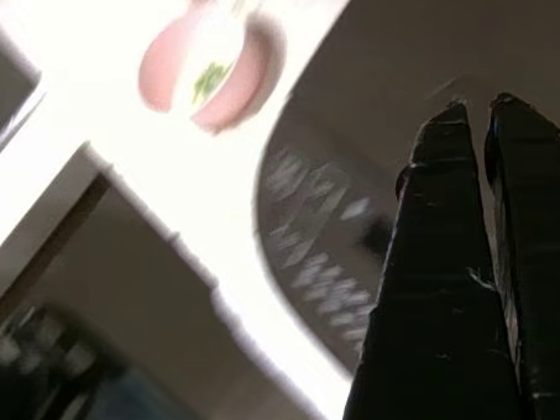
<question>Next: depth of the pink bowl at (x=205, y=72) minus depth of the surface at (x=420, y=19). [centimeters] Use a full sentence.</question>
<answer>The depth gap between the surface at (x=420, y=19) and the farther pink bowl at (x=205, y=72) is 40cm.</answer>
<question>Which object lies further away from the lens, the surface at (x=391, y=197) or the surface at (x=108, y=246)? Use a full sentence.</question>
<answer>Between the surface at (x=391, y=197) and the surface at (x=108, y=246), the greater distance from the camera belongs to the surface at (x=108, y=246).</answer>
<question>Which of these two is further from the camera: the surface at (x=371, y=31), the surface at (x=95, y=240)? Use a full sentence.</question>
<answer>Comparing the surface at (x=371, y=31) with the surface at (x=95, y=240), the object at greater depth is the surface at (x=95, y=240).</answer>
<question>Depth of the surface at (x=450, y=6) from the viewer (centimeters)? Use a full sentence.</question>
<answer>In camera coordinates, the surface at (x=450, y=6) has a depth of 35cm.</answer>
